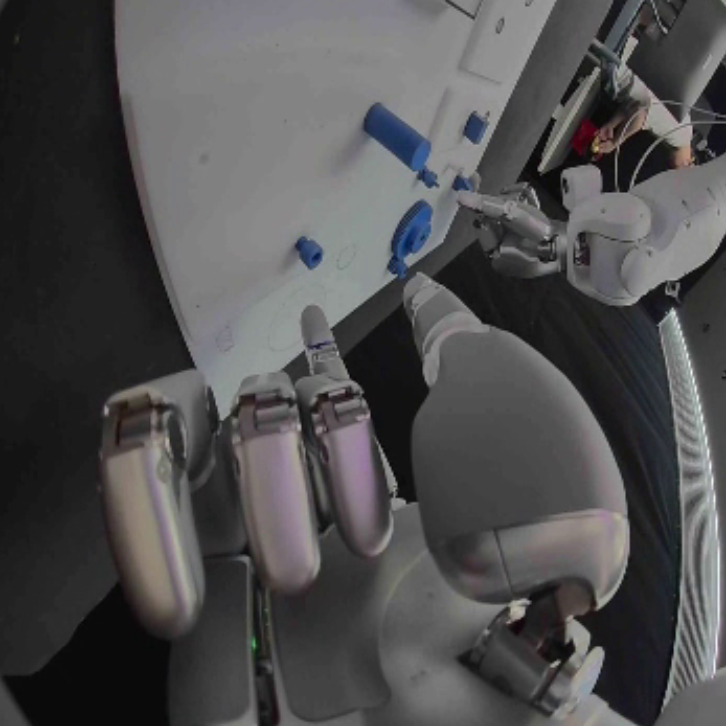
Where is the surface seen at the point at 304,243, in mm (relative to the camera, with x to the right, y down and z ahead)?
(-34, -53, 153)

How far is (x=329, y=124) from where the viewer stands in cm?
11.9

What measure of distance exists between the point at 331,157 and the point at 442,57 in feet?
0.355

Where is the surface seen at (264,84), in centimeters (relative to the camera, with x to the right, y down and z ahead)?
(-4.1, -8.3, 8.5)

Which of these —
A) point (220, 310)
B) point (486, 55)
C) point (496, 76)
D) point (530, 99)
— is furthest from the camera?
point (530, 99)

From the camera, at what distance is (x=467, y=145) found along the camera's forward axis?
0.848 feet

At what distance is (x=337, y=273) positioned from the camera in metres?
0.239

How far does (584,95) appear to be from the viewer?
93.4cm

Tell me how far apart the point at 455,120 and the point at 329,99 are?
16.0 centimetres

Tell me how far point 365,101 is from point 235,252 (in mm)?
91

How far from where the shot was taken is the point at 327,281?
0.235m

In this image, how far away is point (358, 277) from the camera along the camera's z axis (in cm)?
27.7

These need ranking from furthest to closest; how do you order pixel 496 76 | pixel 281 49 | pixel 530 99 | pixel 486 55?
pixel 530 99 → pixel 496 76 → pixel 486 55 → pixel 281 49

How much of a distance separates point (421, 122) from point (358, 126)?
81 mm

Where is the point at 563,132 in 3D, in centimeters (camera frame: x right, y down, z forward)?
(111.4, -105.9, 112.0)

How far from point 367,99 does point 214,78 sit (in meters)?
0.083

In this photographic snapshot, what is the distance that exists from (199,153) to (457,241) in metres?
0.520

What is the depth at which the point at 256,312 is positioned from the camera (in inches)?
7.21

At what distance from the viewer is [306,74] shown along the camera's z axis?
94 mm

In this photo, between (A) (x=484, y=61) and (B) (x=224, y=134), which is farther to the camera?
(A) (x=484, y=61)

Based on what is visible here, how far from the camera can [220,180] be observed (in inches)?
3.84

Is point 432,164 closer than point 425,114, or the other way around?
point 425,114
